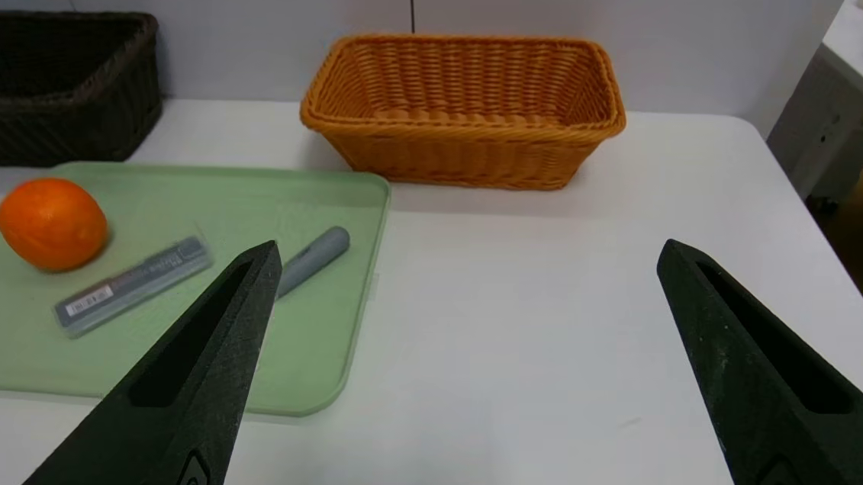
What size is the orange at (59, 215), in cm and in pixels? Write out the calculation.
Physical size ~ 7.2 cm
Opposite edges: (20, 256), (84, 191)
Size in pixels = sqrt((84 - 20)**2 + (256 - 191)**2) = 91 px
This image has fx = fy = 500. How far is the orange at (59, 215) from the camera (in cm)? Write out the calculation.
Distance from the camera = focal length * physical size / size in pixels = 500 * 7.2 / 91 = 39.6 cm
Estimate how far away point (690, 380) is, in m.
0.35
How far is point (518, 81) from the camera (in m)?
0.56
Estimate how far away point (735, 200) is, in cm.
48.3
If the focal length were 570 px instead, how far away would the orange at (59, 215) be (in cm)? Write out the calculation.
Distance from the camera = focal length * physical size / size in pixels = 570 * 7.2 / 91 = 45.1 cm
